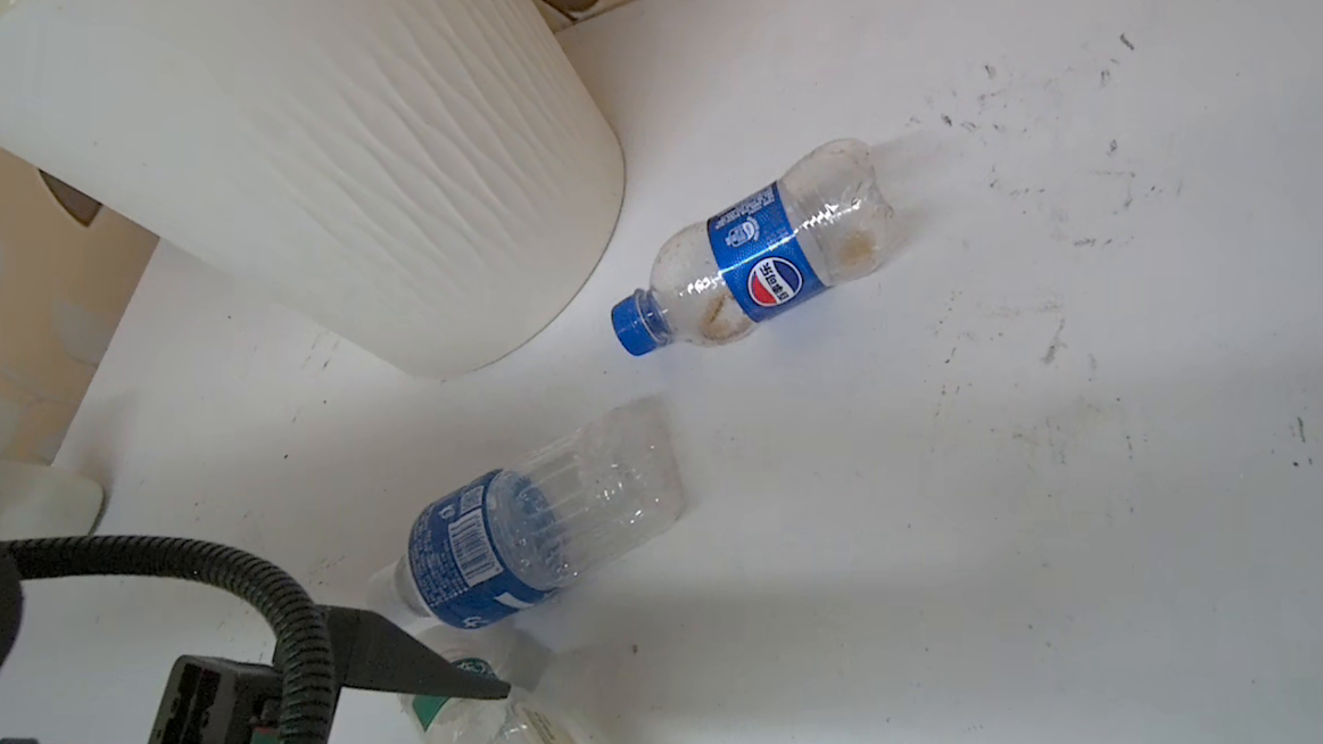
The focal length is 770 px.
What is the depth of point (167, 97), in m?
0.304
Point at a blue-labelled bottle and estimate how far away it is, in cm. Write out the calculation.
Position in the image: (551, 515)
Opposite edges: (500, 470), (559, 589)
Apparent size = √((559 - 500)² + (589 - 470)²) = 133 px
Real size ≈ 6.0 cm
Distance from the camera = focal length · real size / apparent size = 770 · 6.0 / 133 = 34.7 cm
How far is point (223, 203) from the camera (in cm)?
34.9
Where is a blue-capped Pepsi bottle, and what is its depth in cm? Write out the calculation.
Position in the image: (808, 231)
Opposite edges: (614, 327), (879, 192)
Apparent size = √((879 - 614)² + (327 - 192)²) = 297 px
Real size ≈ 15.3 cm
Distance from the camera = focal length · real size / apparent size = 770 · 15.3 / 297 = 39.7 cm
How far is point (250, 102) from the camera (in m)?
0.319
